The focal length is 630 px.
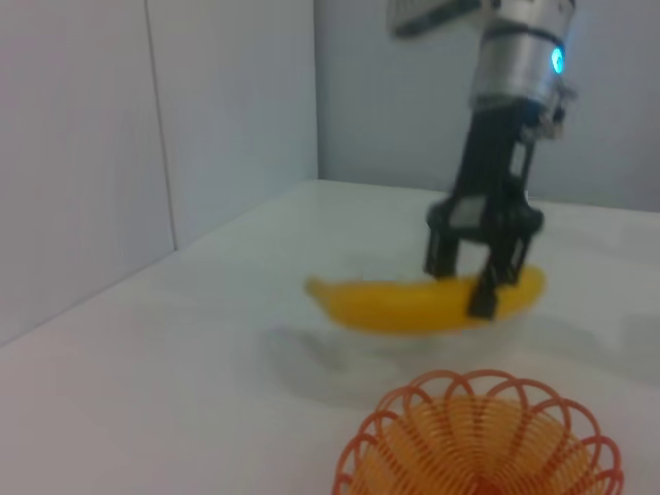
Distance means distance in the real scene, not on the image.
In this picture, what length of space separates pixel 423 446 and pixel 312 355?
164mm

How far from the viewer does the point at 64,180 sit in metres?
0.569

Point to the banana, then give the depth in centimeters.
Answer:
(401, 305), 41.1 centimeters

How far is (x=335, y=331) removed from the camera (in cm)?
54.4

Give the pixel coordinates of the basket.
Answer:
(485, 444)

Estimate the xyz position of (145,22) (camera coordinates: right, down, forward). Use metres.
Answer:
(-0.176, -0.228, 0.631)

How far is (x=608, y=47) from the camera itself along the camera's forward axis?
2.682 ft

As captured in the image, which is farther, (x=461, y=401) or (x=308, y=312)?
(x=308, y=312)

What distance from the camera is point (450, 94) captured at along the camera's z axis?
0.922 m

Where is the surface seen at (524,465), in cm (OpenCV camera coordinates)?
(11.3, 12.1, 35.8)

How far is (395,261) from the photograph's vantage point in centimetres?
69.1

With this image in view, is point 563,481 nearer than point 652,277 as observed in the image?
Yes

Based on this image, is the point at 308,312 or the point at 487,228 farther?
the point at 308,312

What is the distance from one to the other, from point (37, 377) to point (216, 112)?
0.392m

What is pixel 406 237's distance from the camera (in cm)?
76.2

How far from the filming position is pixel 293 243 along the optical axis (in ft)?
2.470

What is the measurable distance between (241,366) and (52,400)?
13.8 centimetres

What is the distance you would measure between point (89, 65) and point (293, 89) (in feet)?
1.310

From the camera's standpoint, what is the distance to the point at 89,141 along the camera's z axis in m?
0.588
